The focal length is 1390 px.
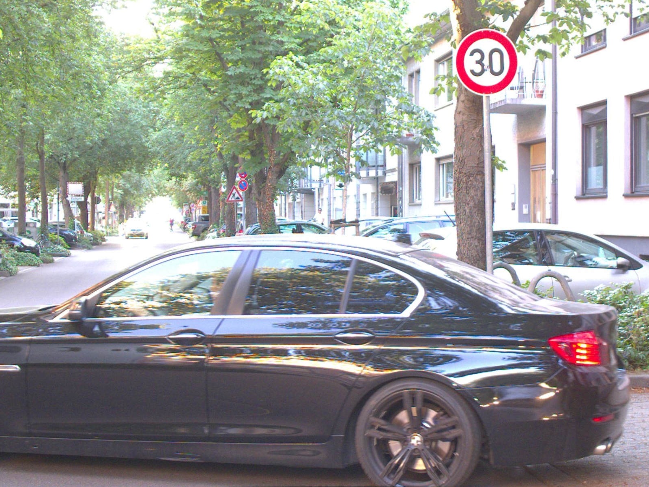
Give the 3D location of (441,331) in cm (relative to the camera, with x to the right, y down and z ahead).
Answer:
(64, 48, 758)

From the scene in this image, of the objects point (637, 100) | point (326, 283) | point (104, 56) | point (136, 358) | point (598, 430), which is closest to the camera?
point (598, 430)

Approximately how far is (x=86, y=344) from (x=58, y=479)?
87 cm

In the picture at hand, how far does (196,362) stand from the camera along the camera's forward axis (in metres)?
7.81

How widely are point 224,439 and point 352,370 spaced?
867mm

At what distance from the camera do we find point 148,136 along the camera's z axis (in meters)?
77.7

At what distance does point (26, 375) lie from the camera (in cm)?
809

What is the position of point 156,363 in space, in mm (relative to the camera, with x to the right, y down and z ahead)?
(-959, 677, 7936)

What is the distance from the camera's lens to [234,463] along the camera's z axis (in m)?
7.77

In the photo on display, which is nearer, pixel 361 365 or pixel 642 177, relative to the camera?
pixel 361 365

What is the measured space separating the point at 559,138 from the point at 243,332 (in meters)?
25.0

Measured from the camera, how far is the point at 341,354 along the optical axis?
25.0 ft

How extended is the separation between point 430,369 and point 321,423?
72 centimetres

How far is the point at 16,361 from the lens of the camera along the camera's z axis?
8121 millimetres

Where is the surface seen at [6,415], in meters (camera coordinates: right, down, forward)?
(-1.86, 1.00, 8.13)

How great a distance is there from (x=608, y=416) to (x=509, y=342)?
2.13 ft

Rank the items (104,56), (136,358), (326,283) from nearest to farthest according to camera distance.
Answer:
(136,358), (326,283), (104,56)

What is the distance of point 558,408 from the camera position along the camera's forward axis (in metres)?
7.28

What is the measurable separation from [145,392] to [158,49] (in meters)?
39.3

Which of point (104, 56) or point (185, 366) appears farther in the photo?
point (104, 56)

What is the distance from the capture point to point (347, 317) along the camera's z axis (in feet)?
30.4

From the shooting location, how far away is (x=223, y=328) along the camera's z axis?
7.91m

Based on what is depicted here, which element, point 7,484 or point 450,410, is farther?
point 7,484
